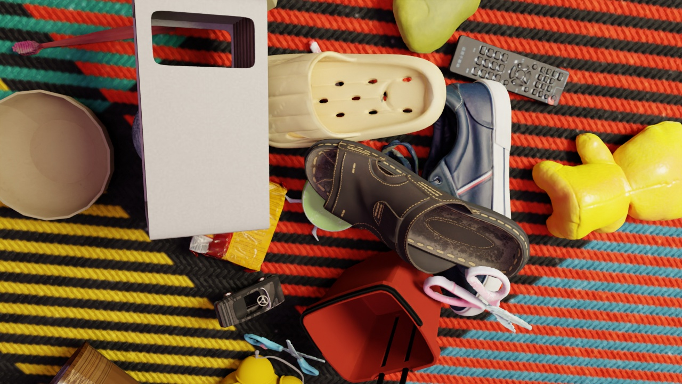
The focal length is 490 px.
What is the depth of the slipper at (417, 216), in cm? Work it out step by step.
Edges: (304, 159), (519, 271)
Real span parallel to the image plane ~ 26.4 cm
Span in the image = sqrt((519 - 304)**2 + (271 - 159)**2) = 242 px
Distance from the camera = focal length * real span / span in the image = 490 * 26.4 / 242 = 53.5 cm
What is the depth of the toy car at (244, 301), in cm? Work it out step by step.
Edges: (216, 315), (281, 288)
Real span parallel to the image plane ~ 9.2 cm
Span in the image = sqrt((281 - 216)**2 + (315 - 288)**2) = 70 px
Distance from the camera = focal length * real span / span in the image = 490 * 9.2 / 70 = 64.4 cm
